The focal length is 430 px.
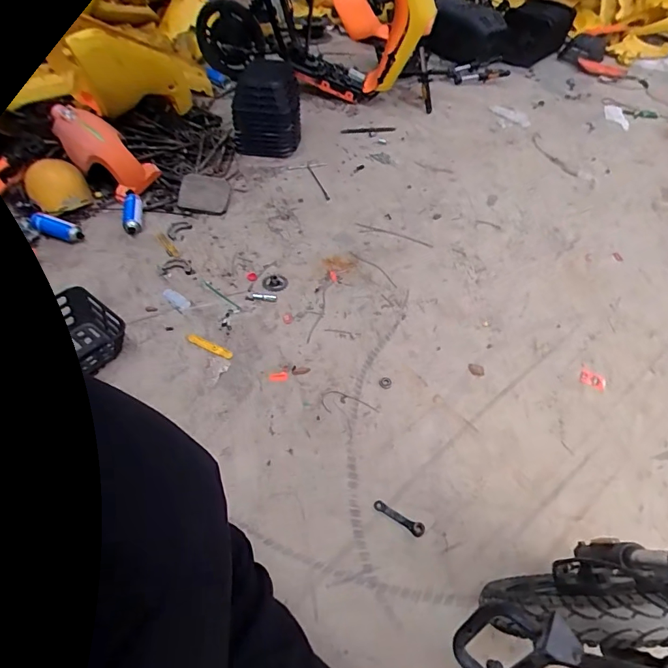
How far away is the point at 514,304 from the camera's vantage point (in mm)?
1481

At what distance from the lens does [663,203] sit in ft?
6.368

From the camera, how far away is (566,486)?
108.0cm

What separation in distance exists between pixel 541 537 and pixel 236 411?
31.36 inches

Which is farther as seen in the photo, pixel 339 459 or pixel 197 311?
pixel 197 311

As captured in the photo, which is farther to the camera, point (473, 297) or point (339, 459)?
point (473, 297)

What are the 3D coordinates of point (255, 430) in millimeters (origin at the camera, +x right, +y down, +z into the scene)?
(-202, 249, 1111)

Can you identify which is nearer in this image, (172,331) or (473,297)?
(172,331)

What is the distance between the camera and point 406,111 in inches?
90.16

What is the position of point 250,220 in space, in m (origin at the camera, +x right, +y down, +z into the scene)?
(-0.313, -0.422, 1.612)

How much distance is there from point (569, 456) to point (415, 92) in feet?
6.830

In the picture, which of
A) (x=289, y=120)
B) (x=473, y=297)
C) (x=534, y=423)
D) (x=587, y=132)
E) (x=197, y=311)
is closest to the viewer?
(x=534, y=423)

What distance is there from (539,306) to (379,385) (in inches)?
26.46

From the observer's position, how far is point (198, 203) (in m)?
1.582

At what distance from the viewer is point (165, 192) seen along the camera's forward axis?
5.425ft

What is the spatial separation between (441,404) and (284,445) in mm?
453

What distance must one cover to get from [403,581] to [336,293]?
860mm

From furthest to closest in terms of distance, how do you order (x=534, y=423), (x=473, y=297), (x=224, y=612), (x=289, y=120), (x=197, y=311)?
(x=289, y=120) → (x=473, y=297) → (x=197, y=311) → (x=534, y=423) → (x=224, y=612)

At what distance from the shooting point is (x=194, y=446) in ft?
0.750

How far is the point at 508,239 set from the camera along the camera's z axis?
1.705 m

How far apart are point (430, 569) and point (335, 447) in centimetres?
34.6

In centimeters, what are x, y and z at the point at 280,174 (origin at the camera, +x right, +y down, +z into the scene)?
(-22.5, -67.4, 182.7)

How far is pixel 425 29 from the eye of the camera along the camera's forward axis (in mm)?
2015
